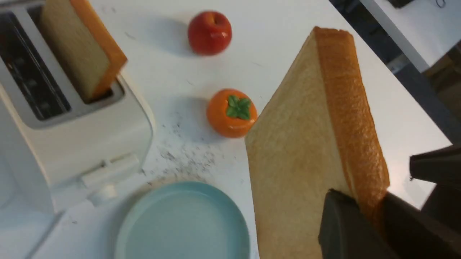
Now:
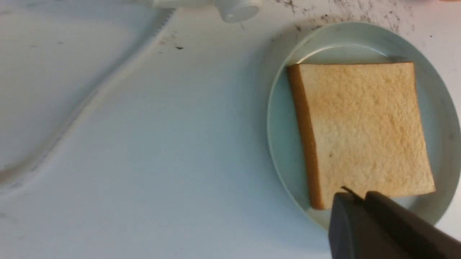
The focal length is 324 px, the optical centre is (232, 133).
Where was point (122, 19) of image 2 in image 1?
[35, 220]
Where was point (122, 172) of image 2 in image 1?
out of view
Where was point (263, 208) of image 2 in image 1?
out of view
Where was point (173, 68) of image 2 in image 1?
[73, 238]
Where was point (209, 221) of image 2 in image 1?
out of view
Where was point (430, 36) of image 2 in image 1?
[235, 157]
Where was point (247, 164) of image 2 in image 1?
out of view
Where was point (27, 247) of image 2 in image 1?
out of view
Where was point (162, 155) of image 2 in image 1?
out of view
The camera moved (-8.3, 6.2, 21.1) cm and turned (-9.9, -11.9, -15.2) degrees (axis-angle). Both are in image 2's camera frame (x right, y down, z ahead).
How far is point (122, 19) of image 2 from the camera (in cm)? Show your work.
Same point in image 1: (35, 220)
Lens distortion: small
With the camera's turn undone = (35, 220) rotated by (9.9, 11.9, 15.2) degrees = (113, 117)
Shift in y = 117 - 19 = 98 px
Pixels from centre = 117 - 133 = -16 px
Depth = (focal length * move down - pixels from centre * move ahead) / shift = (324 * 6.2 - (-16) * 21.1) / 98 = (2008.8 - (-337.6)) / 98 = 2346.4 / 98 = 23.9 cm
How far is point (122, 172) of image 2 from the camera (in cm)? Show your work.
Same point in image 1: out of view, so can't triangulate
Estimated depth ~ 23.1 cm
